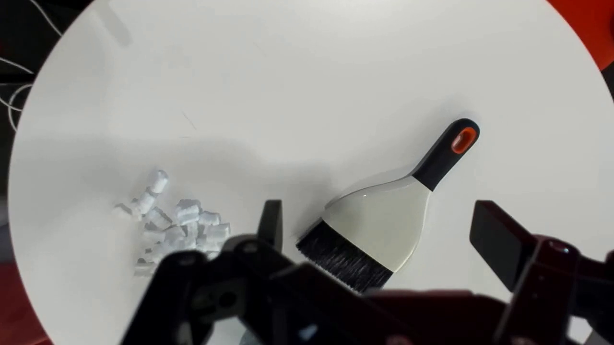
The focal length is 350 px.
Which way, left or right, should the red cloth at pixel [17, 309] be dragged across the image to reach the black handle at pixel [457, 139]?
right
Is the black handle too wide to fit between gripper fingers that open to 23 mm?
yes
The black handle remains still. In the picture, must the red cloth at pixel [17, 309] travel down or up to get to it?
up
